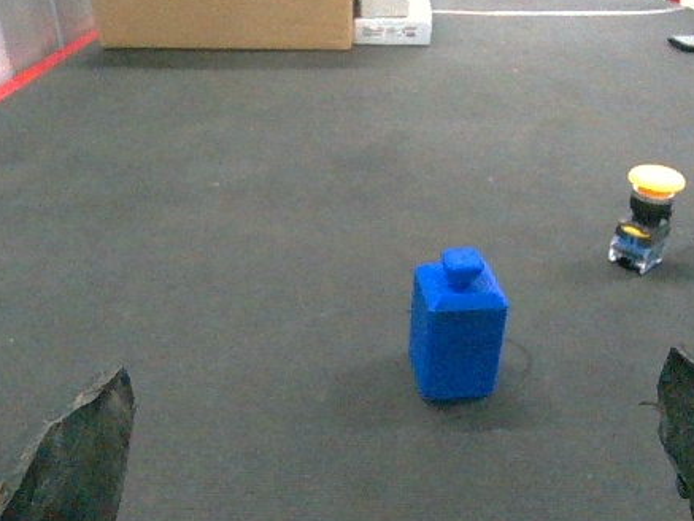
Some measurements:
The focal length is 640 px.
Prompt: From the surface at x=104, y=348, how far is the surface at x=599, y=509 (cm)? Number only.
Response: 32.2

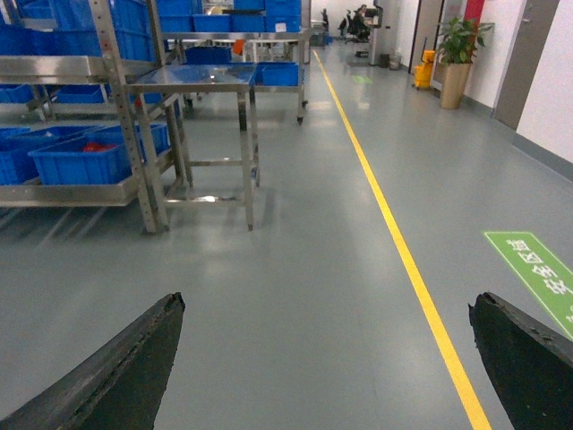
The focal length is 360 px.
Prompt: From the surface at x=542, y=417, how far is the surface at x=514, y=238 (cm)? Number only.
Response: 217.7

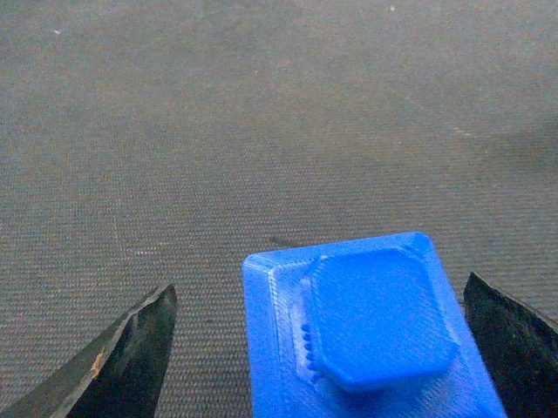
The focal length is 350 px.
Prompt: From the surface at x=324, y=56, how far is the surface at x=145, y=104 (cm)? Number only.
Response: 13.3

